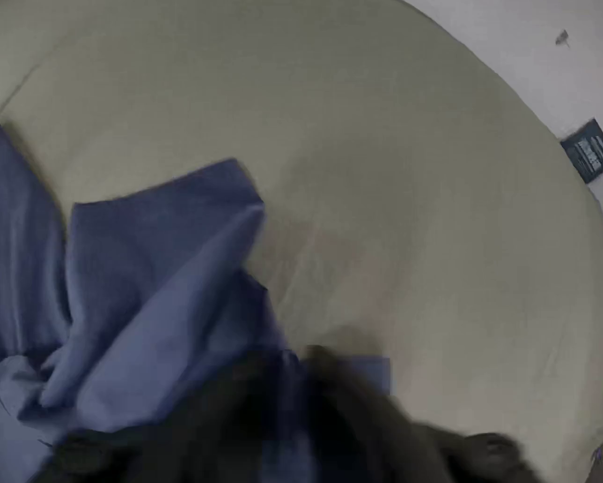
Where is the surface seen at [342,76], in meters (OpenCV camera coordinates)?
(0.040, -0.153, 0.215)

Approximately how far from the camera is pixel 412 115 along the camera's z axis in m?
0.227

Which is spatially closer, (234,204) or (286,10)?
(234,204)

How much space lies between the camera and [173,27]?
0.182m

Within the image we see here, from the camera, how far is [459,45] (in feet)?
1.204

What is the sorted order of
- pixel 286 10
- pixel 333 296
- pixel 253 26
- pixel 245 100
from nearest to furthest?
pixel 333 296 < pixel 245 100 < pixel 253 26 < pixel 286 10

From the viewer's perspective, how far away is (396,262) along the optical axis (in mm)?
175

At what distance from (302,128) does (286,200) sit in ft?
0.202

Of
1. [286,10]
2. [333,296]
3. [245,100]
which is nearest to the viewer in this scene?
[333,296]

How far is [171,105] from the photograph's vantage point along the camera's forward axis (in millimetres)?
160

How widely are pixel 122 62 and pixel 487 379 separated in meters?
0.413

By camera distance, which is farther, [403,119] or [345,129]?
[403,119]

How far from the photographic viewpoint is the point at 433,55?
298mm

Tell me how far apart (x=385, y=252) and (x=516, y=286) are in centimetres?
16.8

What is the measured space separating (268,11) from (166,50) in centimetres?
13.2

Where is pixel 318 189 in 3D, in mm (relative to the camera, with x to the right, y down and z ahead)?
(11, -34, 173)

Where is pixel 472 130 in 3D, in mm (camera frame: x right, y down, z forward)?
(207, -130, 259)

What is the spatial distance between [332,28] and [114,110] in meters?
0.248

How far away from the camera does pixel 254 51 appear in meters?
0.196

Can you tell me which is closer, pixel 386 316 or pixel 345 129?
pixel 386 316

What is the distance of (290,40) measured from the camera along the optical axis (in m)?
0.214

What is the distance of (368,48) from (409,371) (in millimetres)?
322

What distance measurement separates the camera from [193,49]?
0.179 metres
